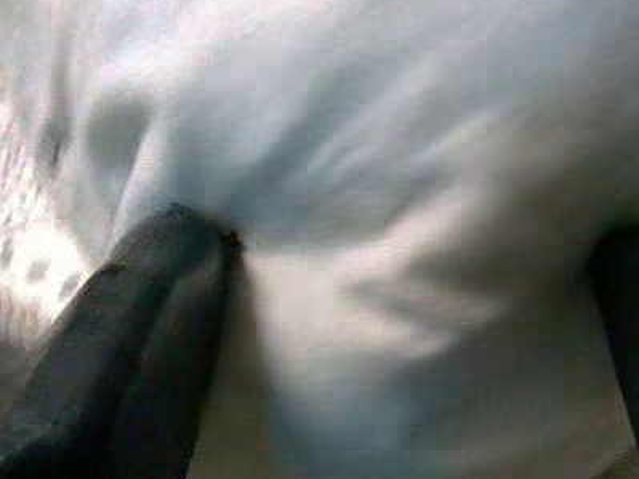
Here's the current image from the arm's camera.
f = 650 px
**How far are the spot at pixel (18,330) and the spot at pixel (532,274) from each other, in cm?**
21.5 cm

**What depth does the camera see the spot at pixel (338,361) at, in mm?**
84 mm

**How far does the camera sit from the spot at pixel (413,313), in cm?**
8.0 cm

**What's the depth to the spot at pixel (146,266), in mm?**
78 mm

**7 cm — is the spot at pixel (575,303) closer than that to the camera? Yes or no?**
no

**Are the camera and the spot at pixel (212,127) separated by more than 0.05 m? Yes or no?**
yes

